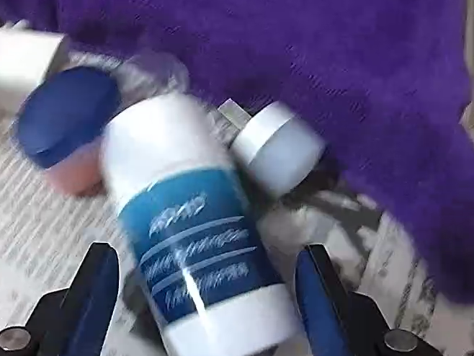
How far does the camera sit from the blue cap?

About 12.4 cm from the camera.

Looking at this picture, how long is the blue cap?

It's 3.4 cm long.

